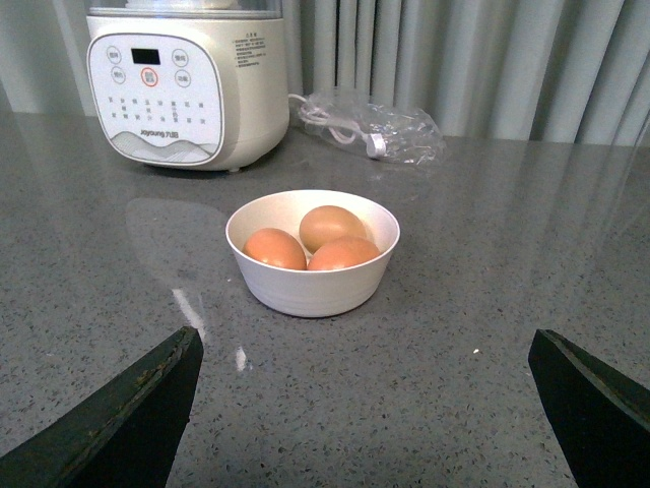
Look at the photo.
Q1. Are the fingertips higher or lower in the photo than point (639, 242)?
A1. lower

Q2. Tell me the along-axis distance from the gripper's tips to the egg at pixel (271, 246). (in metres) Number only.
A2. 0.156

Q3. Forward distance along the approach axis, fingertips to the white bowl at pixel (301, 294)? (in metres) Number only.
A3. 0.124

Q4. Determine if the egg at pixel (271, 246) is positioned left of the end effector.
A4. yes

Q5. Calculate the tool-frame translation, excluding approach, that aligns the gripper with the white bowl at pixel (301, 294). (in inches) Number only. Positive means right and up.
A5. -0.9, -3.0

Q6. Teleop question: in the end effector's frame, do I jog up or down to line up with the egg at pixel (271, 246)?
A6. down

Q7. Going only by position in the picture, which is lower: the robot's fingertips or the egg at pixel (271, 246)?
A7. the robot's fingertips

